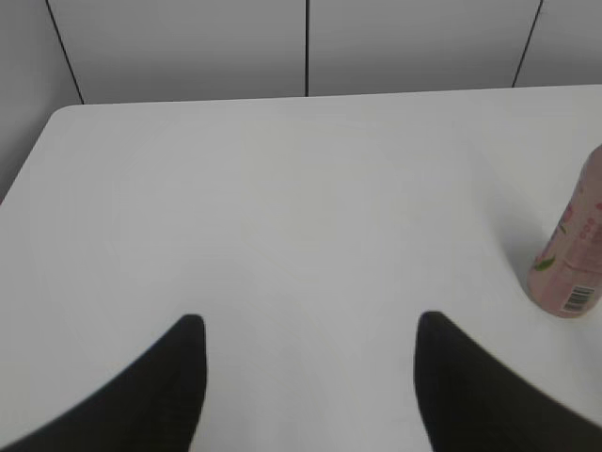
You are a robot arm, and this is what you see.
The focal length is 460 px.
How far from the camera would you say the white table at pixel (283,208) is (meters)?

Roughly 0.530 m.

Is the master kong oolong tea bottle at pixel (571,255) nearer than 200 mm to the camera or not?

No.

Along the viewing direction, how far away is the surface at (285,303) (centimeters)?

Roughly 43.2 cm.

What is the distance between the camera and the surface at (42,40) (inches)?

Roughly 26.1 in.

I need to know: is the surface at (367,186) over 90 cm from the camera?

No.

